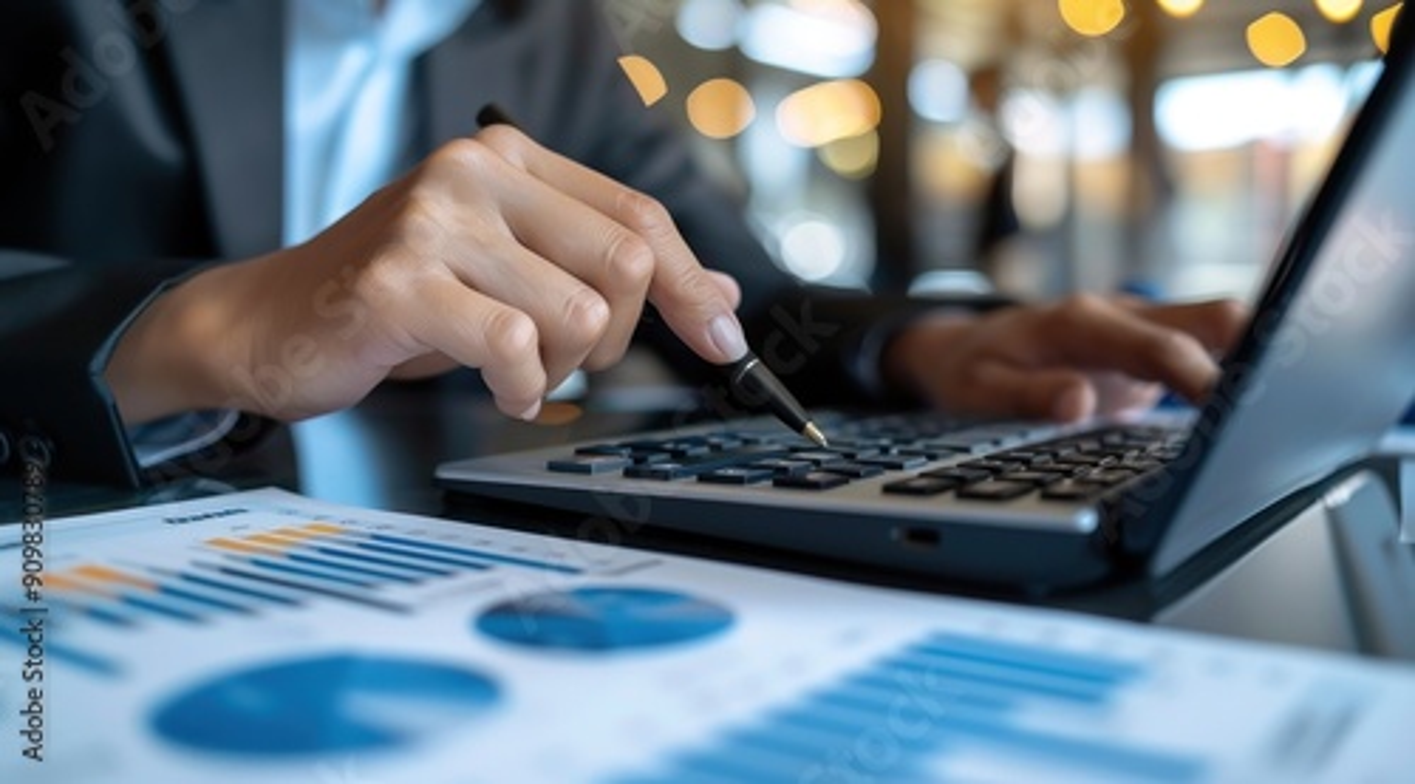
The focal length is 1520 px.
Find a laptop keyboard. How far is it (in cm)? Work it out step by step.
Location: (898, 459)
Edge pixels: (547, 465), (1175, 454)
Size in pixels = √((1175 - 547)² + (465 - 454)²) = 628 px
Actual size ≈ 24.0 cm
Distance = focal length × actual size / size in pixels = 1520 × 24.0 / 628 = 58.1 cm
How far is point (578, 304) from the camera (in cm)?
61.0
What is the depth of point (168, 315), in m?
0.699
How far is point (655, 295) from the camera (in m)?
0.646
